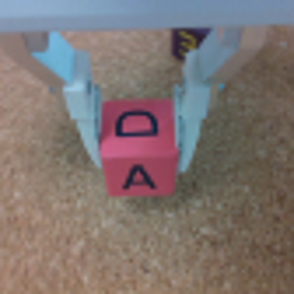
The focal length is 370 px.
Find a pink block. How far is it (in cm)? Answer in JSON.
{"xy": [141, 152], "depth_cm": 16.9}
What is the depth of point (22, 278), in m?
0.21
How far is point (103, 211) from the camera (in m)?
0.23
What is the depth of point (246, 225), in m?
0.22
